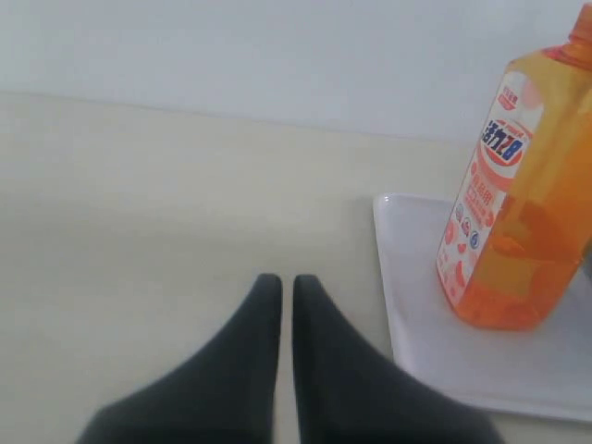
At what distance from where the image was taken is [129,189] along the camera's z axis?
0.487m

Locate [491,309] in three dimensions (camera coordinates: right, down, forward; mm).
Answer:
(157, 86, 364)

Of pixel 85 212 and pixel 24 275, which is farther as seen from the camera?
pixel 85 212

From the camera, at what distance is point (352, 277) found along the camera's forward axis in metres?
0.403

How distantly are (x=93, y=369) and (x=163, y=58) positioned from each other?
17.20 inches

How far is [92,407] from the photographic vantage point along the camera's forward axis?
0.283 m

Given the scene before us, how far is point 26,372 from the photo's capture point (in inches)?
11.78

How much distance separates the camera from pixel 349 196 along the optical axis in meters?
0.517

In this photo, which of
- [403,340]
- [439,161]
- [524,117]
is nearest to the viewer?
[524,117]

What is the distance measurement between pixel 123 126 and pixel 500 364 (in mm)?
515

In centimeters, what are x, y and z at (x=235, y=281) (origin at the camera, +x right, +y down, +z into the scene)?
(-4.9, 6.8, 38.5)

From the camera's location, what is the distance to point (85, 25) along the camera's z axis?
59.7 cm

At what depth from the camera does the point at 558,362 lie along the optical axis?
34.8 centimetres

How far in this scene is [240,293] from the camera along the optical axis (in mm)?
375

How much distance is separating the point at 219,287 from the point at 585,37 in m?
0.311

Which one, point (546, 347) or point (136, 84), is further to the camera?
point (136, 84)

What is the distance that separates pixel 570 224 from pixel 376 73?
1.204 ft

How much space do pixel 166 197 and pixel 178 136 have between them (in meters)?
0.145

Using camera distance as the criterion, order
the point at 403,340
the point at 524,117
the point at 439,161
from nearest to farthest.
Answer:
the point at 524,117 → the point at 403,340 → the point at 439,161

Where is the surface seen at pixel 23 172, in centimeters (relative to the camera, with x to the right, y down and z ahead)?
(-29.1, -3.1, 49.5)

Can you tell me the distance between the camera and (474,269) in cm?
35.5

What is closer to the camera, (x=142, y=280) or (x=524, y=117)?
(x=524, y=117)

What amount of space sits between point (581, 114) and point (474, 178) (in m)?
0.089
